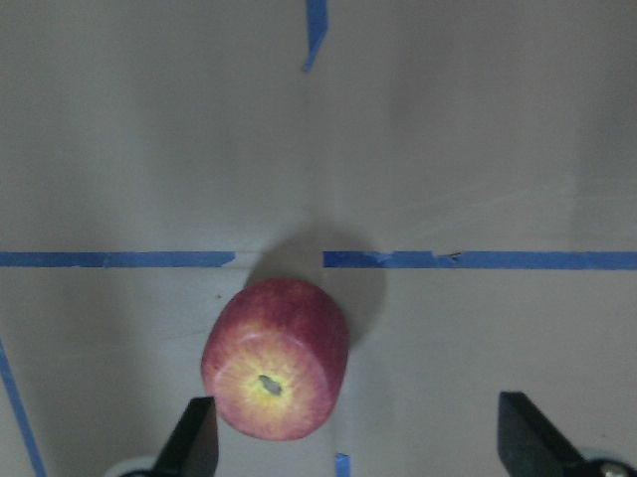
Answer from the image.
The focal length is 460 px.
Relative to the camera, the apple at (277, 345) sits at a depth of 0.213 metres.
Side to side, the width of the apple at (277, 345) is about 0.067 metres.
